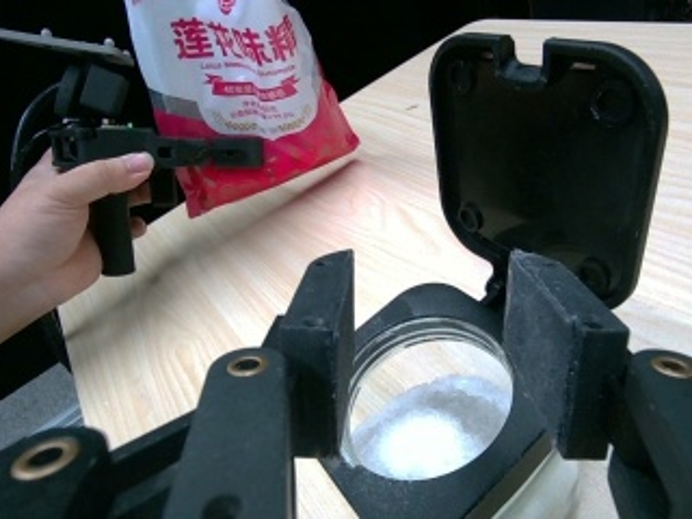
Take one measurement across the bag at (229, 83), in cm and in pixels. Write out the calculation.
True span ≈ 12.1 cm
Opposite edges: (154, 111), (314, 53)
Span in pixels = √((314 − 154)² + (111 − 53)²) = 170 px
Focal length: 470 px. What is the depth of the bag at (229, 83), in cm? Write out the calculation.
Distance from the camera = focal length × true span ÷ span in pixels = 470 × 12.1 ÷ 170 = 33.5 cm
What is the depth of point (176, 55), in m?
0.313
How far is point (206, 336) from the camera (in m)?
0.325
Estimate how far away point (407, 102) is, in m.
0.505
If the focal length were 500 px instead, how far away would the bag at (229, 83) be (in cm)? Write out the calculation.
Distance from the camera = focal length × true span ÷ span in pixels = 500 × 12.1 ÷ 170 = 35.6 cm
